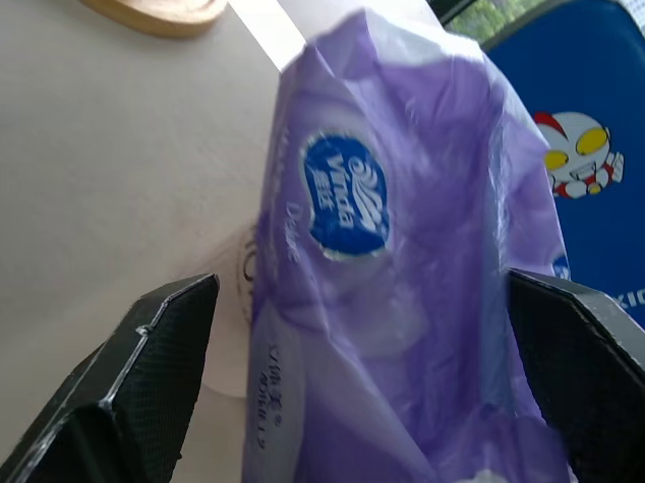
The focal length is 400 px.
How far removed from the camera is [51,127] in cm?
19.1

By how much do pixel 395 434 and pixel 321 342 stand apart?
0.074 ft

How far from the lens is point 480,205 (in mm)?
109

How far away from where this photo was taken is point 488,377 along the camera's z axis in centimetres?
9.1

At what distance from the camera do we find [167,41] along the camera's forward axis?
269 millimetres

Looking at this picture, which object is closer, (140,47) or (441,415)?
(441,415)

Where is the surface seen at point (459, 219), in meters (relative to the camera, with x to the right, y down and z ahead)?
(0.037, -0.006, 0.109)

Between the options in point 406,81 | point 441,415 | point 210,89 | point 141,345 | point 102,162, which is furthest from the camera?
point 210,89

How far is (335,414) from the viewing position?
80 millimetres

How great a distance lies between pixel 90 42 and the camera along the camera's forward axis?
0.744ft

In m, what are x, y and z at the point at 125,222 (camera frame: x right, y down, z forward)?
(-0.099, -0.010, 0.200)

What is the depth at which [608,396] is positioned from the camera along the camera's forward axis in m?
0.066

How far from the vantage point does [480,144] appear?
0.117m

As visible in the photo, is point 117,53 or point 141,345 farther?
point 117,53

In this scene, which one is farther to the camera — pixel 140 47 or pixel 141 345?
pixel 140 47

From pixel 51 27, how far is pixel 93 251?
0.428ft

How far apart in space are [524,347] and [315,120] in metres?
0.074

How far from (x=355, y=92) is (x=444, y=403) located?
8.1 centimetres

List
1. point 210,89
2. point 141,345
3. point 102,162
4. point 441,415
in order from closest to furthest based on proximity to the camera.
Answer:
point 141,345 < point 441,415 < point 102,162 < point 210,89

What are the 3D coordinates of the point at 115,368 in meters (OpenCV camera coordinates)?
(-0.032, 0.020, 0.062)

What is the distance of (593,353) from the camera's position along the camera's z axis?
6.9cm

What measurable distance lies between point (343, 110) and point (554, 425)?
8.5cm

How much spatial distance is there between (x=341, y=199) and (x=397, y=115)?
3.5 centimetres
